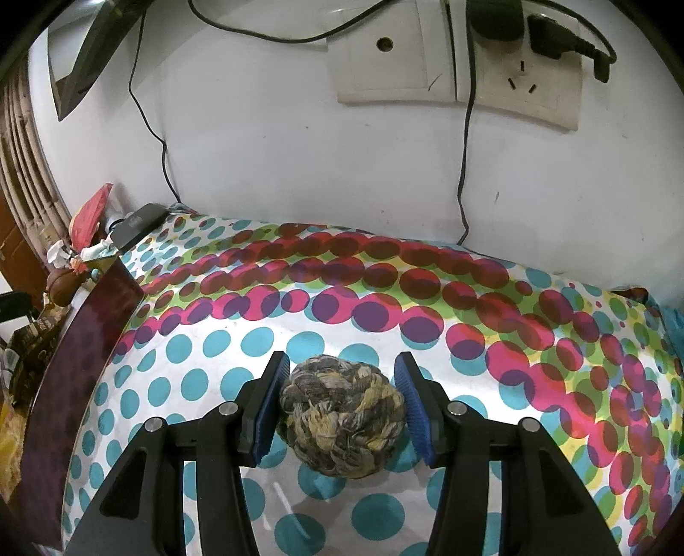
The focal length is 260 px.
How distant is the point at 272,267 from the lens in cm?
22.0

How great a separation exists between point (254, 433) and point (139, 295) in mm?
245

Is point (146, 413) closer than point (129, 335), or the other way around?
point (146, 413)

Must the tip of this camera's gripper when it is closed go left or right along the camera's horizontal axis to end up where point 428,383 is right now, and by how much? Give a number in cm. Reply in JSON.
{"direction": "right", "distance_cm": 3.2}

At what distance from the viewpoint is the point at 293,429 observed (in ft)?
0.27

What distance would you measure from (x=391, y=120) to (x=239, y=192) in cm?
19.6

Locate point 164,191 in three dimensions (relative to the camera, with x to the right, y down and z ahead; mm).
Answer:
(-298, -167, 347)

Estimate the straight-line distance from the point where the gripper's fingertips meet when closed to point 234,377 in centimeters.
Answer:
7.5

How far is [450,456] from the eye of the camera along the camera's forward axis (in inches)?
2.38

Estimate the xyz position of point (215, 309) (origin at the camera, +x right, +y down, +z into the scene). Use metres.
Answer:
(-0.102, 0.015, 0.195)

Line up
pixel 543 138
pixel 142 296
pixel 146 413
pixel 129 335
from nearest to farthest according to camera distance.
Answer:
pixel 543 138 < pixel 146 413 < pixel 129 335 < pixel 142 296

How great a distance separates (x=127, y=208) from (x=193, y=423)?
67.1cm

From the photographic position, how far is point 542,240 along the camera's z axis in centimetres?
15.9

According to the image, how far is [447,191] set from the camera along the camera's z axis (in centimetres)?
17.6

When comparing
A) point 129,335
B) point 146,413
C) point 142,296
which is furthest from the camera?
point 142,296

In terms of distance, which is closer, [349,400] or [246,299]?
[349,400]

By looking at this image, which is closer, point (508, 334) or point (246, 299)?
point (508, 334)

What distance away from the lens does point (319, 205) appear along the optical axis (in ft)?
0.79

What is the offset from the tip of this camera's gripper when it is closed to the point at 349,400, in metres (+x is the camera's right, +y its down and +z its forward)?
(0.001, 0.000, -0.046)

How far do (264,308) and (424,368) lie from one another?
4.68 inches

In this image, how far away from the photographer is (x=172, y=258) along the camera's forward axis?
26.9cm

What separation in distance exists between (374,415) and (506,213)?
6.71 inches

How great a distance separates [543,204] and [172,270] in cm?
35.5

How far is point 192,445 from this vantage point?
0.203ft

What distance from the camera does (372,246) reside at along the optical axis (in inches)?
8.62

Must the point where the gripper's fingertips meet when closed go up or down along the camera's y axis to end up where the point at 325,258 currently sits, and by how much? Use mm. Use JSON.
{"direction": "up", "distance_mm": 63}

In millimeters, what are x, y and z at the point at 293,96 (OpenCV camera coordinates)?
(-39, -157, 167)
